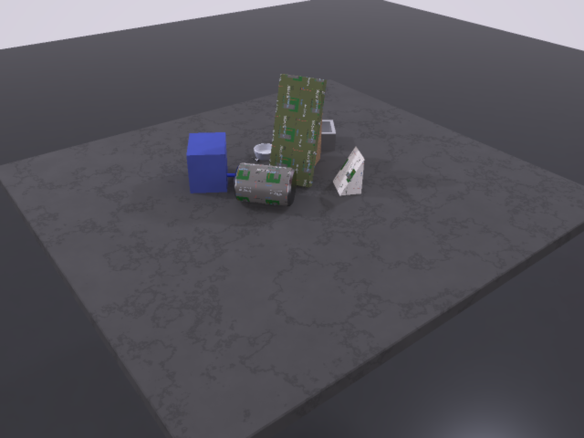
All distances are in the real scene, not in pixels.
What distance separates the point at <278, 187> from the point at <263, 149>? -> ~261mm
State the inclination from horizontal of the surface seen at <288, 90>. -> ~71°
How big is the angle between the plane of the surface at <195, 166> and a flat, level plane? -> ~90°
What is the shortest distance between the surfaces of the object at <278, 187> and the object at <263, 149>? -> ~127mm
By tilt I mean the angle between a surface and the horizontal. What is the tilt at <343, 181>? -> ~61°
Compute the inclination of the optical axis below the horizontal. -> ~33°
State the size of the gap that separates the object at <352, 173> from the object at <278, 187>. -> ~90mm
